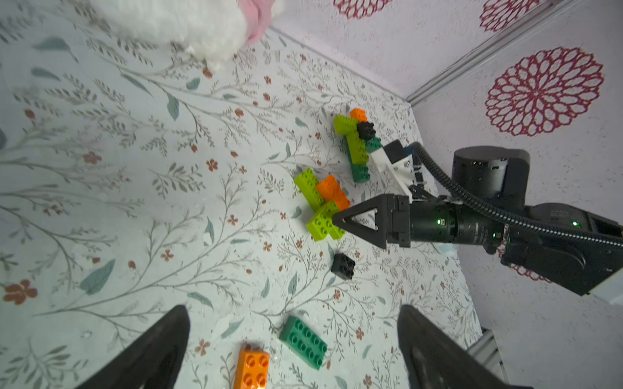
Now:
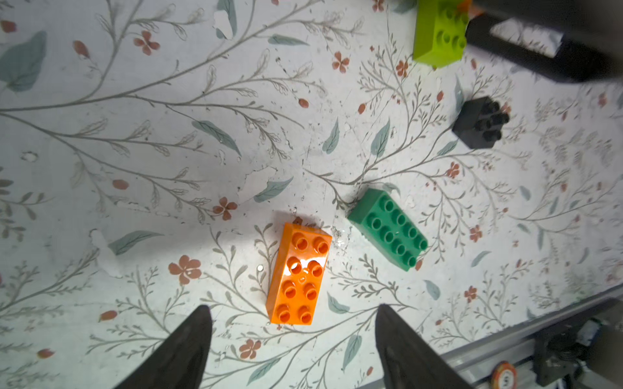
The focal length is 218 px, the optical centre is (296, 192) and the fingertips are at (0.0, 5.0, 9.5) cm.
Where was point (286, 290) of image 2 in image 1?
out of view
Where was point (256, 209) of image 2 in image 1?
[221, 344]
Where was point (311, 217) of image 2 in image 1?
[256, 342]
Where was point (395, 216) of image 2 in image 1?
[305, 332]
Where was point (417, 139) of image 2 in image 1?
[313, 280]
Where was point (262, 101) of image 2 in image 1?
[226, 274]
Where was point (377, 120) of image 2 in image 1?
[289, 273]
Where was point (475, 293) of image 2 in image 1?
[370, 380]
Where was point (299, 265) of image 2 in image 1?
[251, 379]
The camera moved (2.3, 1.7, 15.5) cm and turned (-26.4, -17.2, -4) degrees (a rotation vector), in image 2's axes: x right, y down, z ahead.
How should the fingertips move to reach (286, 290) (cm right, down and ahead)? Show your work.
Same point in image 1: out of view, so can't triangulate
Estimated depth: about 14.5 cm
Right of the camera: about -0.7 cm
Down from the camera: about 6.1 cm
From the fingertips = (right, down, depth) - fingertips = (-0.7, 6.1, 14.5) - (0.0, 5.0, 9.5) = (-0.7, 1.1, 5.0) cm
Between the fingers? no
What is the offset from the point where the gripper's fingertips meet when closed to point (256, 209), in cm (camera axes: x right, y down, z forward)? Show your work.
Same point in image 1: (221, 344)
Lens distortion: small
Corrected for the turn = (221, 344) rotated by (26.4, 17.2, 4) degrees = (291, 218)
Shift in x = 291 - 256 = 35 px
Pixels from centre = 291 - 296 = -5 px
Depth = (focal length * move right - pixels from centre * move ahead) / shift = (218 * 2.3 - (-5) * 15.5) / 35 = (501.4 - (-77.5)) / 35 = 578.9 / 35 = 16.5 cm
Right of the camera = (x - centre x) * depth / focal length = (256 - 296) * 16.5 / 218 = -3.0 cm
Down from the camera = (y - centre y) * depth / focal length = (209 - 192) * 16.5 / 218 = 1.3 cm
From the fingertips = (right, down, depth) - fingertips = (-3.0, 1.3, 16.5) - (0.0, 5.0, 9.5) = (-3.0, -3.7, 7.0) cm
Between the fingers? no
